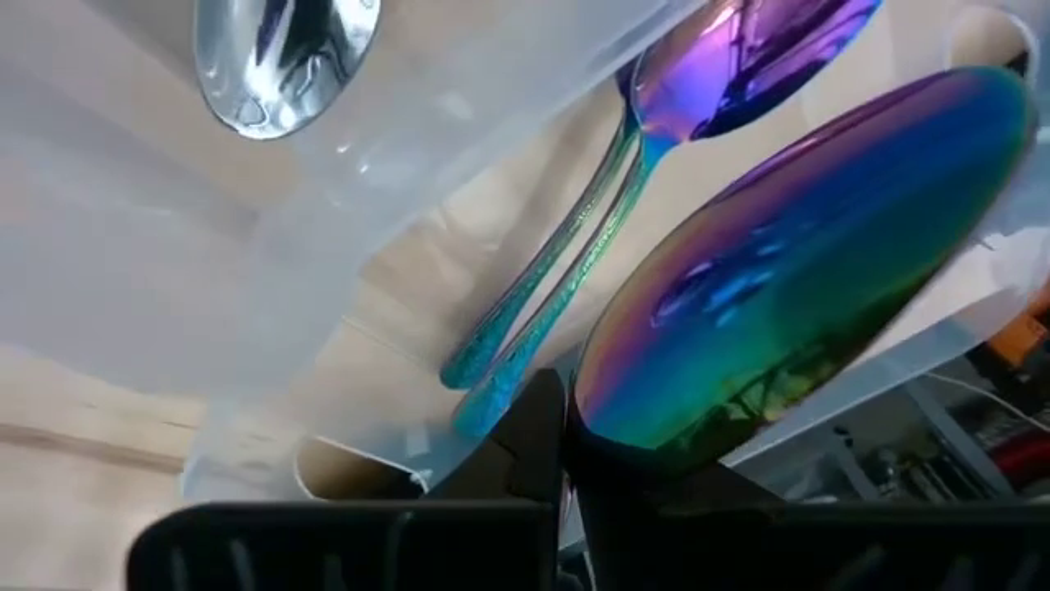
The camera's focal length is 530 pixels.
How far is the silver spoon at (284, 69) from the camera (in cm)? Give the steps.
Real size ~ 3.3 cm
Opposite edges: (197, 69), (356, 69)
Apparent size = 356 - 197 = 159 px
Distance = focal length * real size / apparent size = 530 * 3.3 / 159 = 11.0 cm
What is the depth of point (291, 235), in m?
0.162
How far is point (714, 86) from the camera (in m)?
0.114
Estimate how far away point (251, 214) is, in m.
0.154
